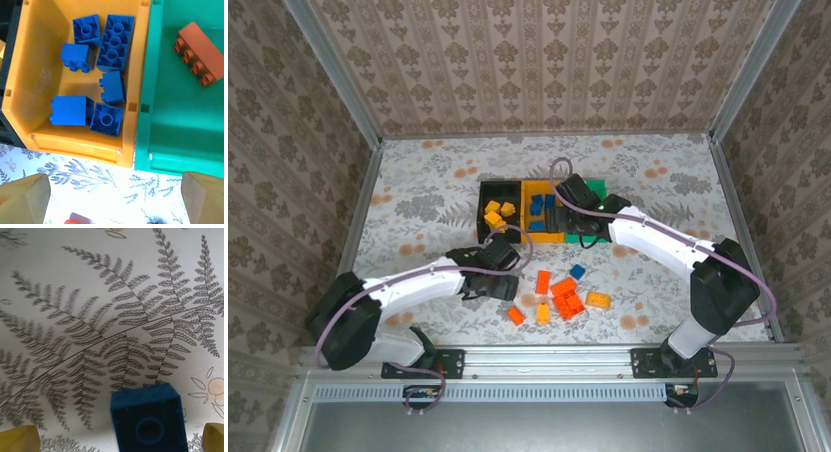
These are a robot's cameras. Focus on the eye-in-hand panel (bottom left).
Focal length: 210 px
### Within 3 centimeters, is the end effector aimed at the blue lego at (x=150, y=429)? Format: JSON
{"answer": true}

